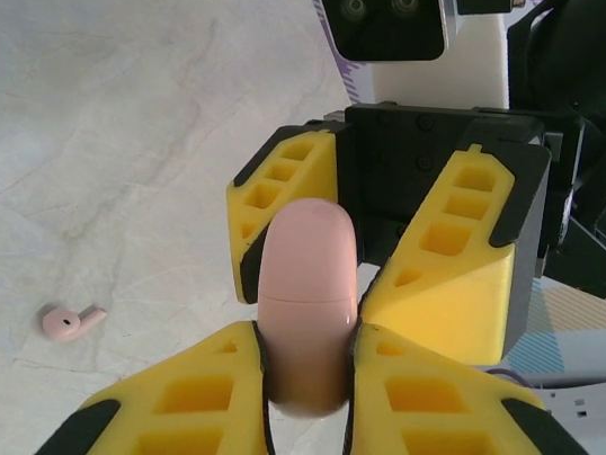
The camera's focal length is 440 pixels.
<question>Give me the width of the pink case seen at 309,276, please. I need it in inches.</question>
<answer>0.8</answer>
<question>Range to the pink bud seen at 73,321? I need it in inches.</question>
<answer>8.6</answer>
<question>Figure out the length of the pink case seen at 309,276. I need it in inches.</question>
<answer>1.7</answer>
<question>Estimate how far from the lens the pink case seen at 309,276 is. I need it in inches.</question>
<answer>3.3</answer>
